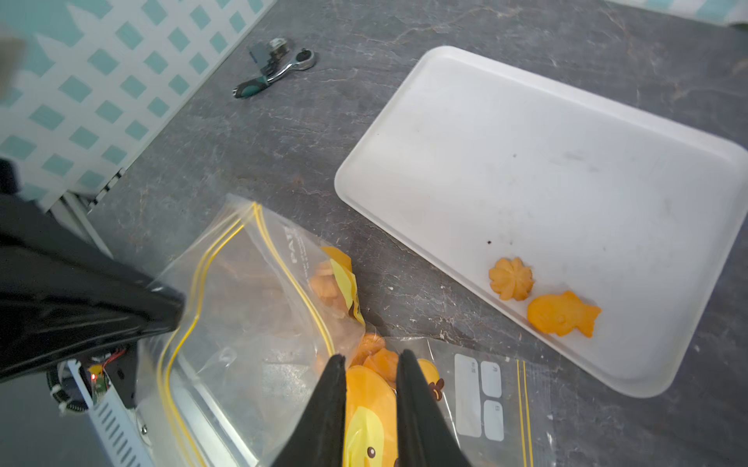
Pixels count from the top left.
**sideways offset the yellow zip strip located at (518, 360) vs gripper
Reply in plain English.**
To be in line with the yellow zip strip located at (518, 360), the fingertips should slide 149 mm to the right.

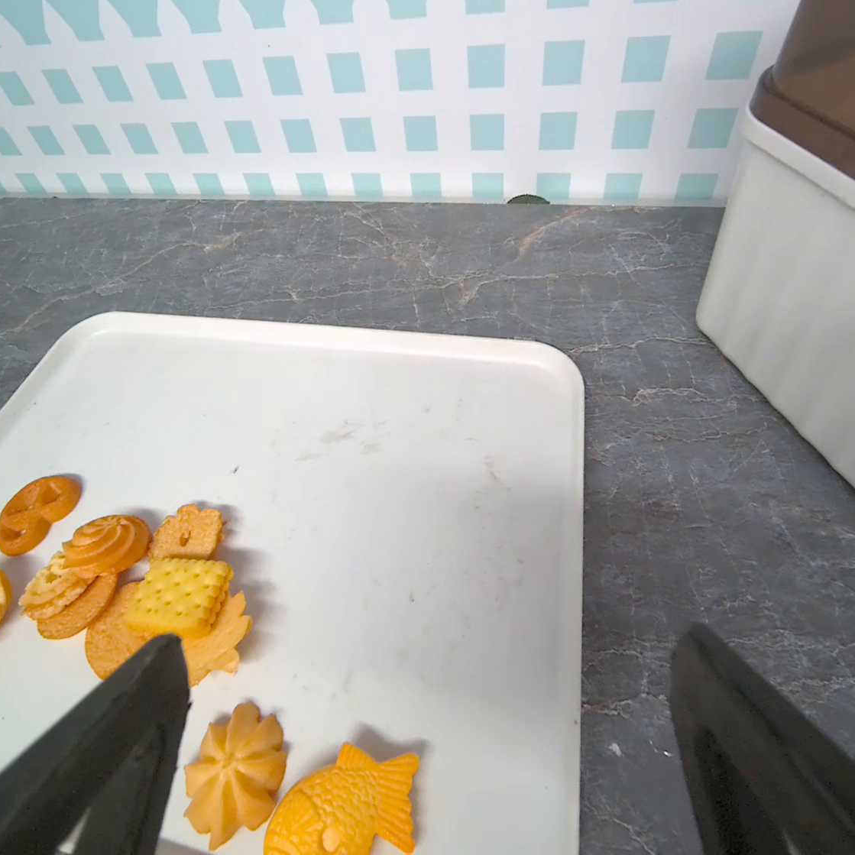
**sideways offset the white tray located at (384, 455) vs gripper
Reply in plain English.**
To be in line with the white tray located at (384, 455), the fingertips should slide 24 mm to the left.

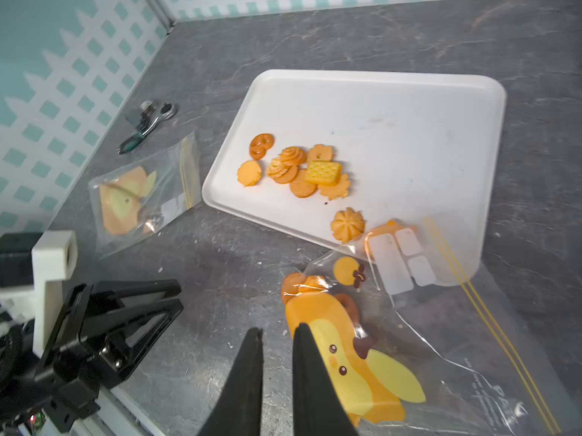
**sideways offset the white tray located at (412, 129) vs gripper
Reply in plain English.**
To be in line with the white tray located at (412, 129), the fingertips should slide 191 mm to the right.

